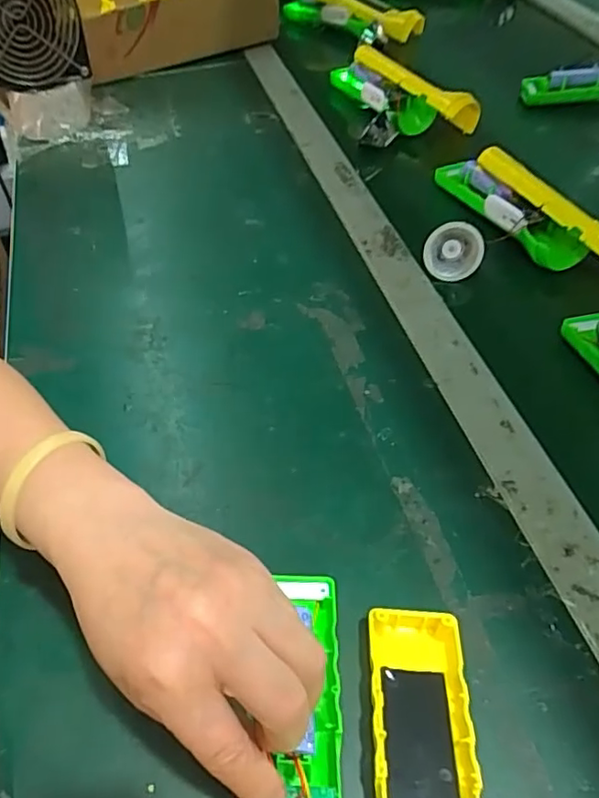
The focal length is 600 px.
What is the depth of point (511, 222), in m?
0.506
